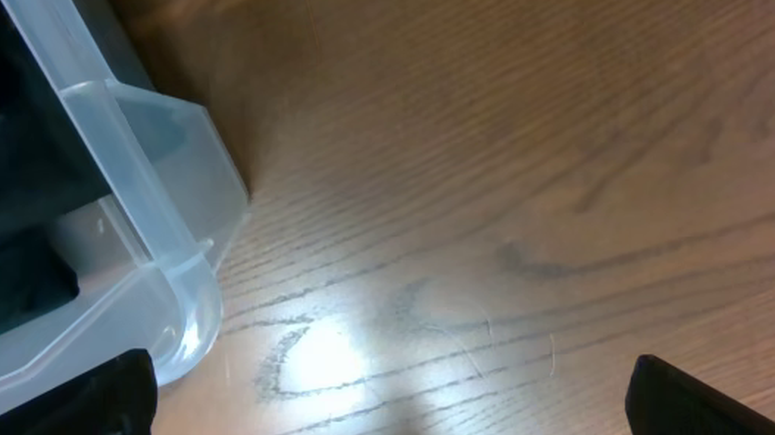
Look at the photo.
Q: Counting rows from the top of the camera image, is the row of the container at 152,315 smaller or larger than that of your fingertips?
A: The row number is smaller for the container at 152,315.
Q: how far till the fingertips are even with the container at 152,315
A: It's 16 cm.
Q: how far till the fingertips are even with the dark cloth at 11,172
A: It's 11 cm.
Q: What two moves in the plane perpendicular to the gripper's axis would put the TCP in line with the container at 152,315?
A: Move 14 cm to the left and 10 cm down.
